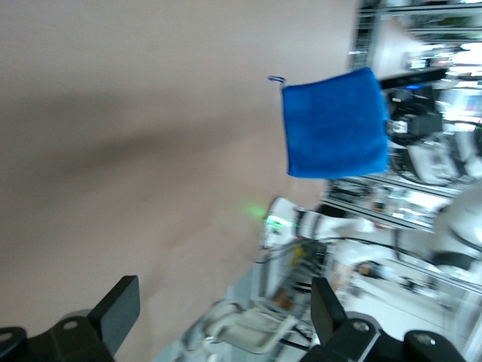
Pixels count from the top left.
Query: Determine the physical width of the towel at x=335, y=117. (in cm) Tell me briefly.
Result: Maybe 15.3 centimetres.
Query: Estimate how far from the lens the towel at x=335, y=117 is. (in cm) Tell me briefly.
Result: 44.8 centimetres.
